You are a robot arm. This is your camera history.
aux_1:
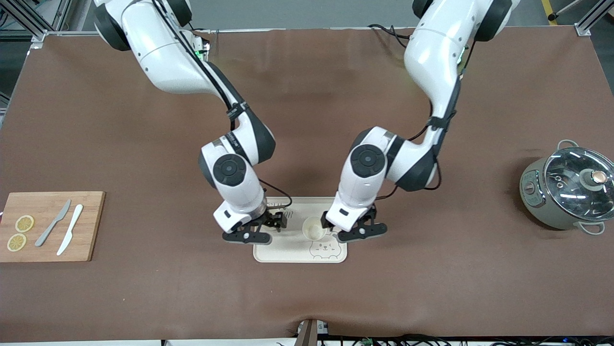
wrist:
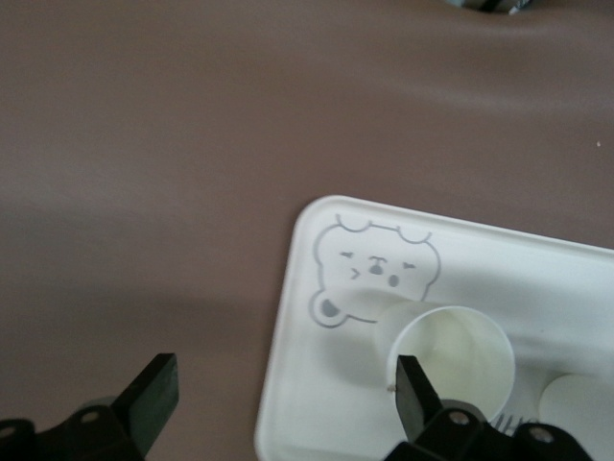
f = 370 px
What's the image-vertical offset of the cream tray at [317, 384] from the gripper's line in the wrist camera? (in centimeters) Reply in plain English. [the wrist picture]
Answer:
Offset is 6.7 centimeters down.
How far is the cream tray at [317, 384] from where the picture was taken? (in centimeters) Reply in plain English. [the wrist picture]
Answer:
Maybe 29.2 centimeters.
